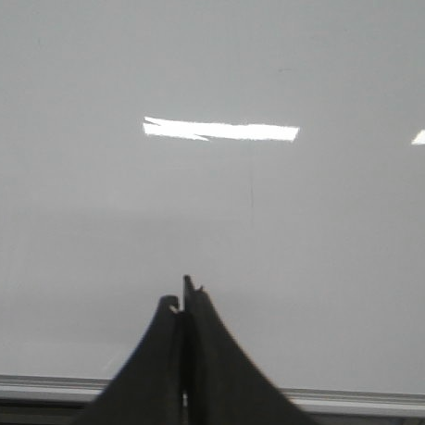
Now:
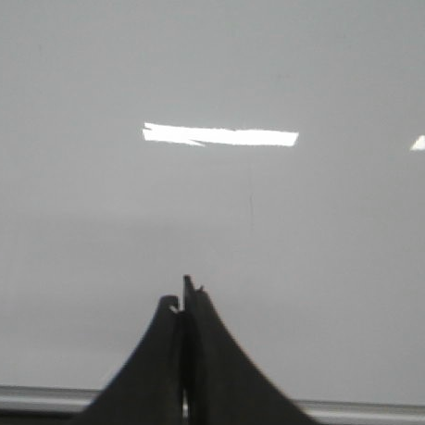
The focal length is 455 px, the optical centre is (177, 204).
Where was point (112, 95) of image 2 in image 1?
[113, 90]
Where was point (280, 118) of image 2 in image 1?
[281, 112]
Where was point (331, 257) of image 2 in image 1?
[331, 252]
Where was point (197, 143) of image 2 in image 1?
[201, 137]
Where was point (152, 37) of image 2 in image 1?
[153, 31]
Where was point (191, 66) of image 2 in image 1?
[192, 60]
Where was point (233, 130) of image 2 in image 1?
[235, 124]
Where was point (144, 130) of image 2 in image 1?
[146, 124]
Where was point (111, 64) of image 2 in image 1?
[112, 58]
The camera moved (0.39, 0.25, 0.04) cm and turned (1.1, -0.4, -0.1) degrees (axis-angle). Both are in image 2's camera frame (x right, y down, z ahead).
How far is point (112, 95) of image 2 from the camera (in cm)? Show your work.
In image 1: (113, 90)
Lens distortion: small
Corrected for the turn = (113, 90) rotated by (-1.1, 0.4, 0.1) degrees = (117, 99)
Parallax in x = 117 - 112 = 5 px, too small to triangulate
Depth by eye: about 34.8 cm
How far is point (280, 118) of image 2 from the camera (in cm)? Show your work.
In image 1: (281, 112)
Lens distortion: small
Corrected for the turn = (281, 112) rotated by (-1.1, 0.4, 0.1) degrees = (284, 121)
Parallax in x = 284 - 280 = 4 px, too small to triangulate
Depth by eye: about 34.5 cm
